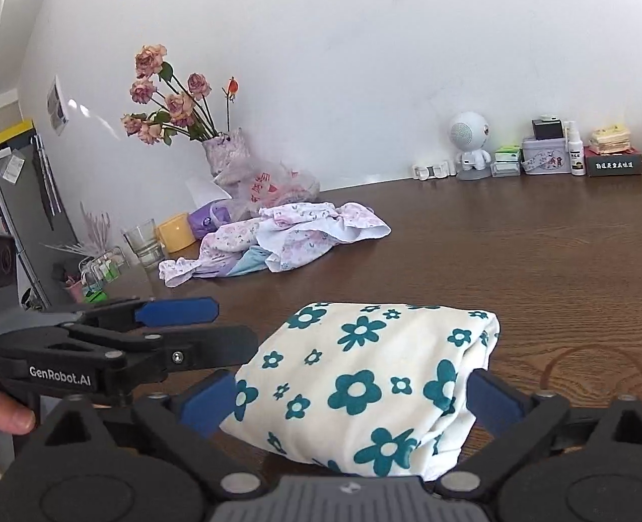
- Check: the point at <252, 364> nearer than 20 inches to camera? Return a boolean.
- True
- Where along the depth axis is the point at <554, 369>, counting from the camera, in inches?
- 8 inches
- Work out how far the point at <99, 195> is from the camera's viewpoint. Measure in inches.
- 79 inches
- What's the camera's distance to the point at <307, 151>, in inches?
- 38 inches
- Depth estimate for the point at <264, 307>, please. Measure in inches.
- 18 inches
